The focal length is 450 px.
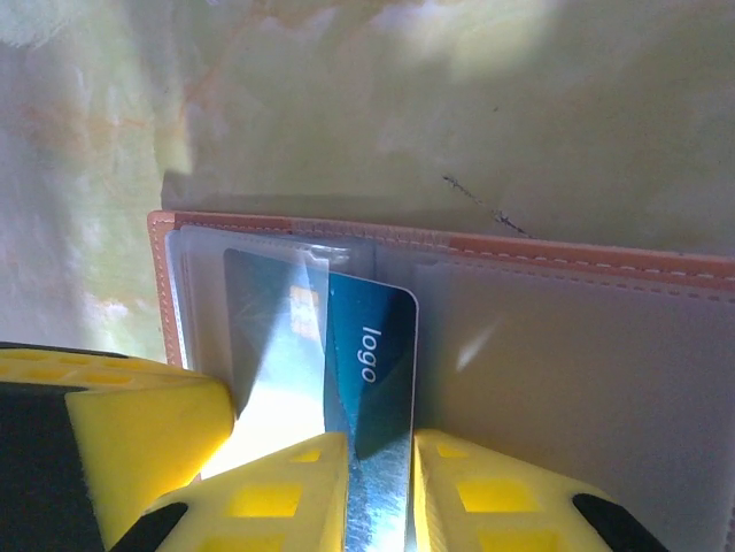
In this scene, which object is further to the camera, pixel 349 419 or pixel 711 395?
pixel 349 419

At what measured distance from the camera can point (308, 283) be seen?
9.5cm

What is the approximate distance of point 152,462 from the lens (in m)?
0.097

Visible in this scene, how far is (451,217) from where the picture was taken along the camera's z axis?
0.281 feet

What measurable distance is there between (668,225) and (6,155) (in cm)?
24.9

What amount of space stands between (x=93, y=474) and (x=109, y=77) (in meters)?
0.116

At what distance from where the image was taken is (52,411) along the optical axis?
0.085 metres

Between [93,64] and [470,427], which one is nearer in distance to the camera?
[470,427]

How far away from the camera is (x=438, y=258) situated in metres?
0.087

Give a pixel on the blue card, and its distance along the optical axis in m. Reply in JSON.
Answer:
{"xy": [371, 345], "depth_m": 0.091}

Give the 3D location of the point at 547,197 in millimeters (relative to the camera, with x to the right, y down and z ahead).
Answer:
(30, -13, 75)

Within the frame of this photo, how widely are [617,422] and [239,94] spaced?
106 mm

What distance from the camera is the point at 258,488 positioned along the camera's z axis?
0.232ft

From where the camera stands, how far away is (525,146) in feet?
0.245

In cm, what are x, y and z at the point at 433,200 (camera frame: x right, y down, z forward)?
(1.2, -1.5, 8.7)

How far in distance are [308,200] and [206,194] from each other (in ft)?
0.125

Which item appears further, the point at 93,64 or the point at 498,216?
the point at 93,64

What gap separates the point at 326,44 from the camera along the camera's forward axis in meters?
0.091
